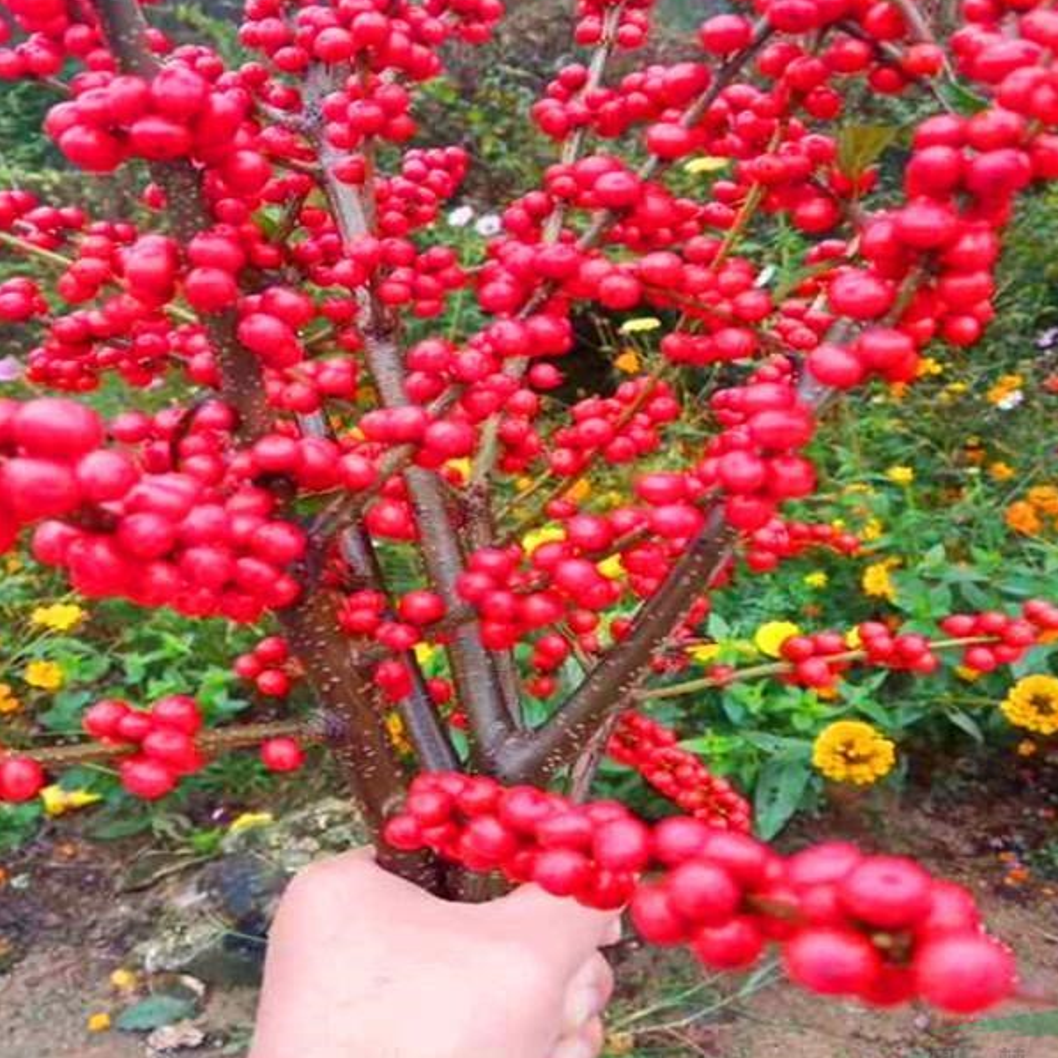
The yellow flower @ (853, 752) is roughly 4.8 cm across.
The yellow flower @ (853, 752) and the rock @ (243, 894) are 40.4 cm apart.
